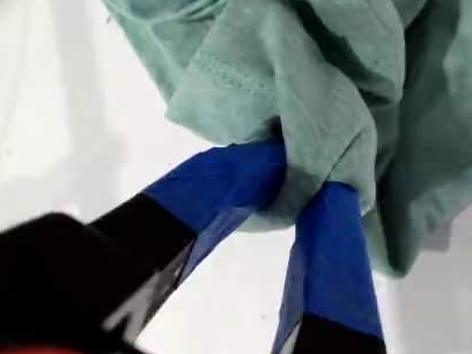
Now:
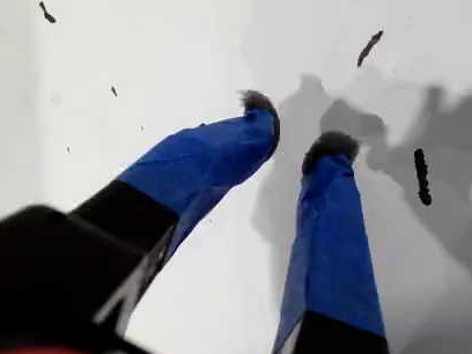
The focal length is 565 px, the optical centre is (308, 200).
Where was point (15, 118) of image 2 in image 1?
out of view
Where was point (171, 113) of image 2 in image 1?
out of view
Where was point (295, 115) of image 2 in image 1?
out of view
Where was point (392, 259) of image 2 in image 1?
out of view
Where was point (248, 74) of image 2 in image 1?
out of view
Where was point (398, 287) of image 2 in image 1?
out of view
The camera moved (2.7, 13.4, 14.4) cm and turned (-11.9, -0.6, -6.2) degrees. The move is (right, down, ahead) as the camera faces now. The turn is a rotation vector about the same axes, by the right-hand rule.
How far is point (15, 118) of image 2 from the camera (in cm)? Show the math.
Same point in image 1: out of view, so can't triangulate
Estimated depth ≈ 25.8 cm
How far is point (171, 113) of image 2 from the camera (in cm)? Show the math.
Same point in image 1: out of view, so can't triangulate
Estimated depth ≈ 21.3 cm
